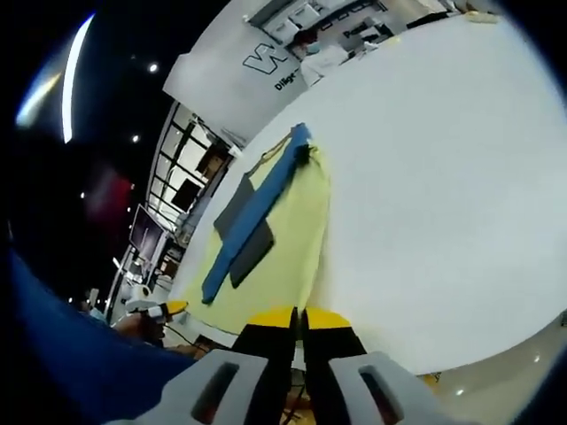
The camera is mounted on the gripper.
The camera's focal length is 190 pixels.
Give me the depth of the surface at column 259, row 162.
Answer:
19.9in
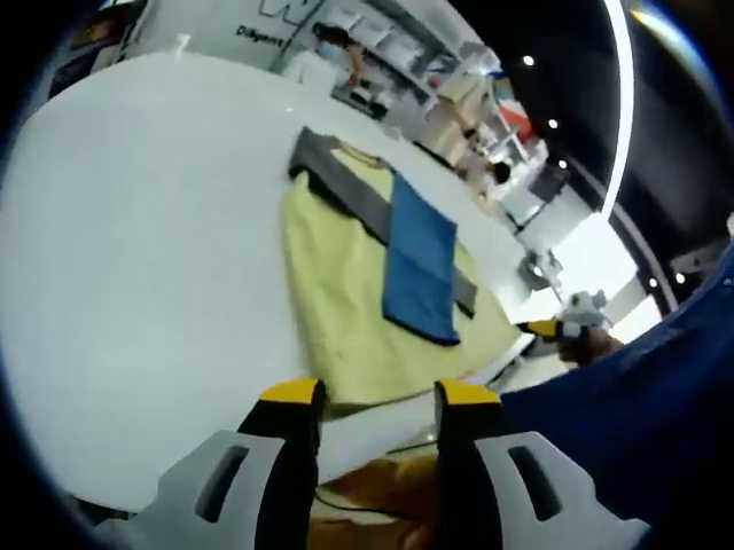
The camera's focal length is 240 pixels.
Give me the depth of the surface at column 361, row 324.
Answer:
6.8in
